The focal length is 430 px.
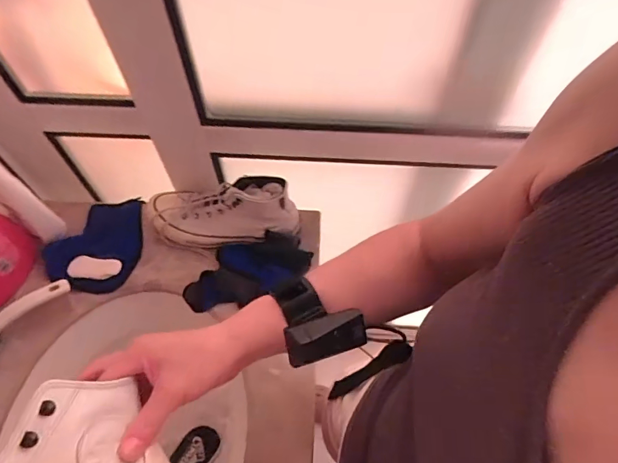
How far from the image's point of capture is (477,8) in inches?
19.11

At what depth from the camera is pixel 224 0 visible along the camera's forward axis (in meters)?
0.414

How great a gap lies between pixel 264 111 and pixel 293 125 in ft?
0.158

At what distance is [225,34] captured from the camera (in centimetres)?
46.6

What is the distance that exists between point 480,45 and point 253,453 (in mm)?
601

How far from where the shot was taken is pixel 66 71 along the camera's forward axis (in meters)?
0.646

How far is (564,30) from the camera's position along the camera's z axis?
1.550 feet

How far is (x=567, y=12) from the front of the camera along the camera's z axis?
1.491 ft

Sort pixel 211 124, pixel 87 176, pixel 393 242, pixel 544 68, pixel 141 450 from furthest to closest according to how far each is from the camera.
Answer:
pixel 87 176, pixel 211 124, pixel 544 68, pixel 393 242, pixel 141 450

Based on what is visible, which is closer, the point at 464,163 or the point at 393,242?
the point at 393,242

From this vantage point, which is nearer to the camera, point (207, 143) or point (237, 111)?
point (237, 111)

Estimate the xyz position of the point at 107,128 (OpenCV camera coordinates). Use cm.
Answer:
(-32.7, -16.7, 69.8)

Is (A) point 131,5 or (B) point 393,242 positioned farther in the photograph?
(A) point 131,5

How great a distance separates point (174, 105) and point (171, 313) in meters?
0.325

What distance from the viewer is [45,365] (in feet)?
2.154

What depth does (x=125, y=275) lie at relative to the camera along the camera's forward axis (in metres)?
0.705

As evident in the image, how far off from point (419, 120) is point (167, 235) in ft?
1.457

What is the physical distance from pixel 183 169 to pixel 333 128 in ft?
0.868

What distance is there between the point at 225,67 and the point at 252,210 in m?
0.225

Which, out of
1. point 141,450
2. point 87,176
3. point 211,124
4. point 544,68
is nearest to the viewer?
point 141,450

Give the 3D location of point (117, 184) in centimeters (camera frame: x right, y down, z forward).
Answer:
(-36.0, -8.9, 81.1)

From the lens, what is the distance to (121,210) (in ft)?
2.519

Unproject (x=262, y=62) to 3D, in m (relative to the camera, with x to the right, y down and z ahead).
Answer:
(-0.055, -0.199, 0.507)
